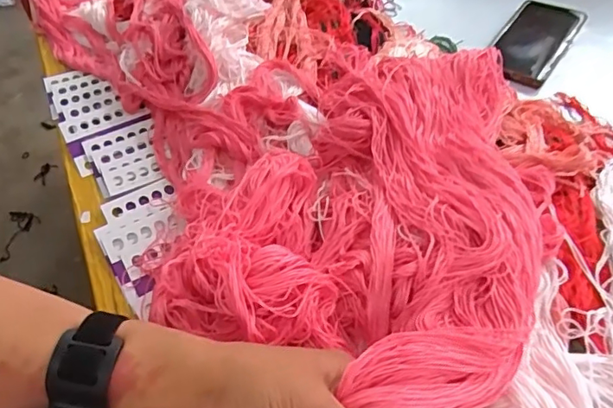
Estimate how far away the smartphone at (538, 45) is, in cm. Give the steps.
Edge pixels: (559, 6), (508, 80)
Physical span across the view ~ 10.8 cm
Span in pixels = sqrt((559 - 508)**2 + (80 - 6)**2) = 90 px
Focal length ~ 510 px
Depth = focal length * physical span / span in pixels = 510 * 10.8 / 90 = 61.2 cm
